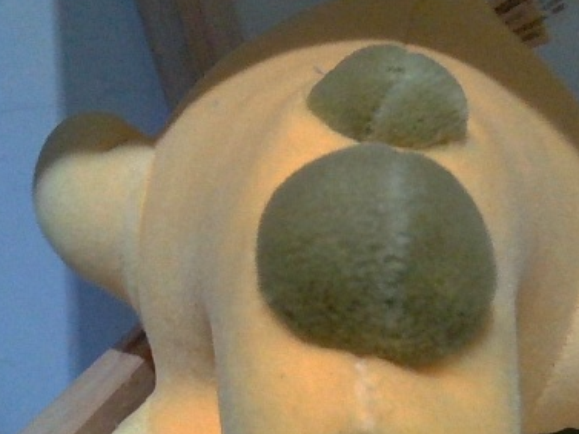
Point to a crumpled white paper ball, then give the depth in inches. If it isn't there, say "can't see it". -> can't see it
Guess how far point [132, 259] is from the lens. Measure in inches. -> About 5.1 in.
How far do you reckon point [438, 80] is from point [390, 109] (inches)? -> About 0.3 in.
